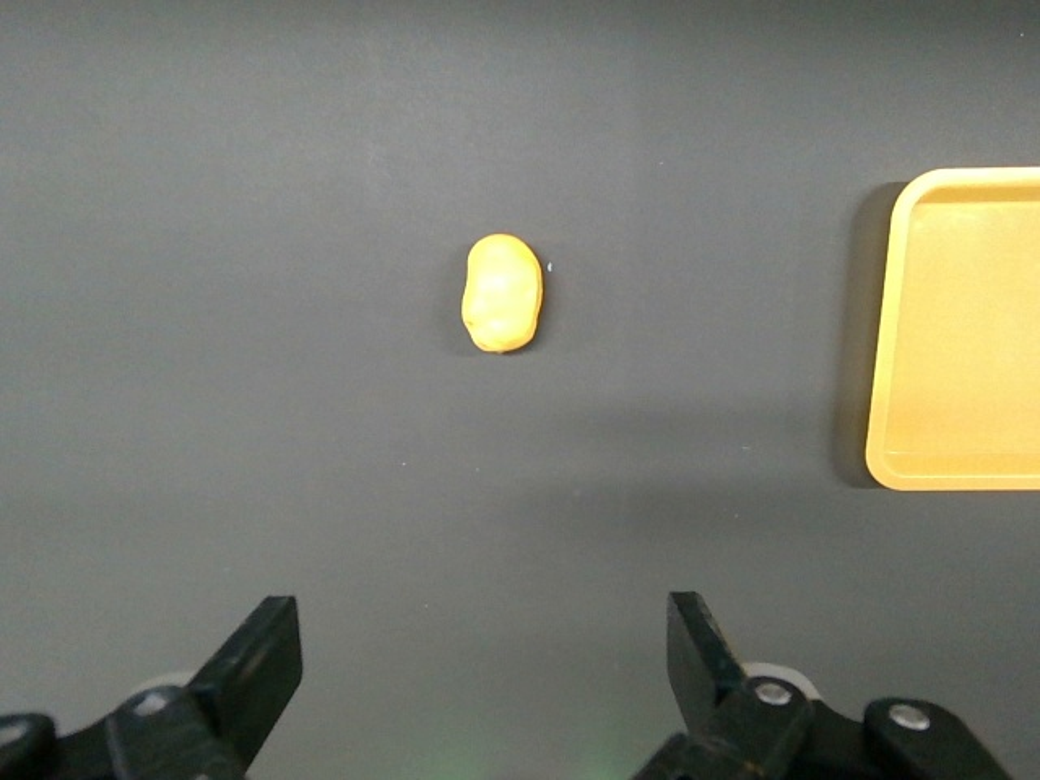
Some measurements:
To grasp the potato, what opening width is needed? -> about 6.4 cm
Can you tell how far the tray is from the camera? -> about 52.8 cm
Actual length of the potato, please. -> about 9.6 cm
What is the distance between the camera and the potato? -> about 49.6 cm
